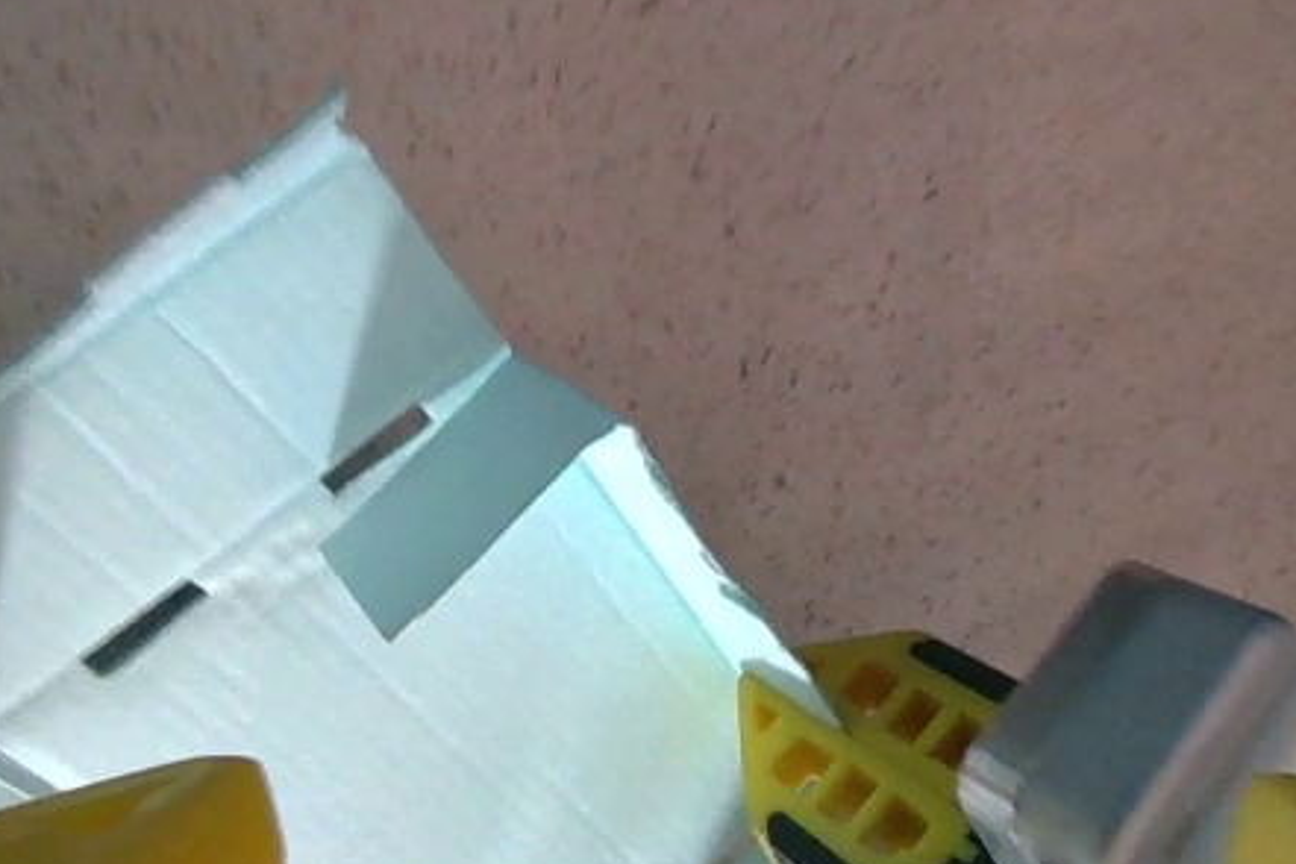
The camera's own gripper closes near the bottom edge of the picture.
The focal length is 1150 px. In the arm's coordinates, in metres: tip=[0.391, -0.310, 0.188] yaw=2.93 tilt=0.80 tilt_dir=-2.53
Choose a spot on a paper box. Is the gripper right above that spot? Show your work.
Paper box: pixel (274, 515)
Where the gripper would land: (338, 657)
Offset right in the picture ≈ -0.013 m
Offset up in the picture ≈ 0.025 m
Picture right, in the arm's axes = (cos(yaw), sin(yaw)) = (cos(2.93), sin(2.93)) = (-0.978, 0.210)
Picture up, in the arm's axes = (-sin(yaw), cos(yaw)) = (-0.210, -0.978)
Move = offset right × picture right + offset up × picture up = -0.013 × (-0.978, 0.210) + 0.025 × (-0.210, -0.978) = (0.007, -0.027) m
Target = tip + move = (0.391, -0.310) + (0.007, -0.027) = (0.398, -0.337) m
Distance to move = √(0.007² + (-0.027)²) = 0.028 m
Lined up (within 0.02 m)? 0.028 ≥ 0.02, so no
